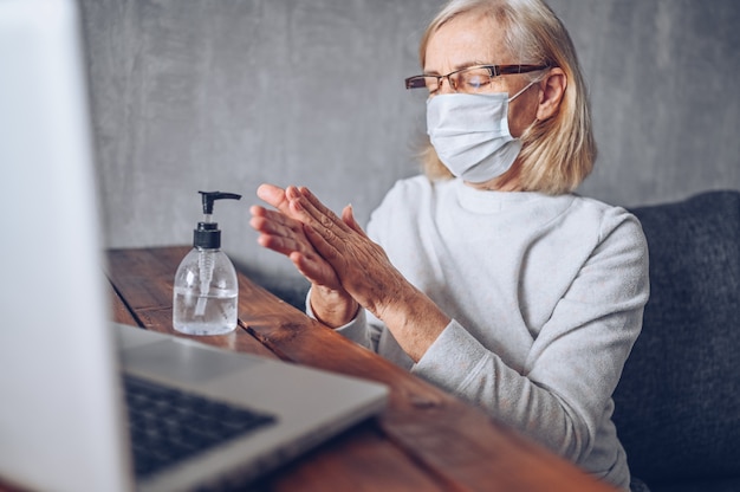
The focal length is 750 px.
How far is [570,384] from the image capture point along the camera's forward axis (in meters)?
1.02

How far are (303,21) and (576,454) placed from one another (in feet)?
3.83

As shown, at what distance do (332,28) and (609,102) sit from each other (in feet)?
2.64

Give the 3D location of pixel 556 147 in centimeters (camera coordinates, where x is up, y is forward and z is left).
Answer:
(17, 129, -32)

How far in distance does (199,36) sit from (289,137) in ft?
0.98

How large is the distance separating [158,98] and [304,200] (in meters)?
0.78

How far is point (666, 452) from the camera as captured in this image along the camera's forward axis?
5.00ft

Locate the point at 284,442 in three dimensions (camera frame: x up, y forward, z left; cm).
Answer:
(-14, 52, 6)

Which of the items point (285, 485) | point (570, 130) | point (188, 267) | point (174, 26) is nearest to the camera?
point (285, 485)

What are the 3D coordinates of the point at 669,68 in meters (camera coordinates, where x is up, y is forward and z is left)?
(0.50, 2.10, -0.84)

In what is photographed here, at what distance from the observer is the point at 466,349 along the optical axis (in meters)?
0.96

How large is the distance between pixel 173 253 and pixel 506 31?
82cm

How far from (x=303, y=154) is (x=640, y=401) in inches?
36.2

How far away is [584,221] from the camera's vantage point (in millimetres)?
1207

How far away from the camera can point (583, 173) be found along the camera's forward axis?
4.33 ft

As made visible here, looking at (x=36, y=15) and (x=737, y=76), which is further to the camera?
(x=737, y=76)

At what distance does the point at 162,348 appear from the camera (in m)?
0.76

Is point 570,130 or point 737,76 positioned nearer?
point 570,130

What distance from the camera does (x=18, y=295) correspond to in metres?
0.40

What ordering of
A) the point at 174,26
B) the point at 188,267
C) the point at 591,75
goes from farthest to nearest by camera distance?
the point at 591,75 > the point at 174,26 > the point at 188,267

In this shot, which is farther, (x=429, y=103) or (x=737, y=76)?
(x=737, y=76)

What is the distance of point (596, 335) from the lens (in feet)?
3.50

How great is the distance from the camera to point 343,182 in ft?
6.03
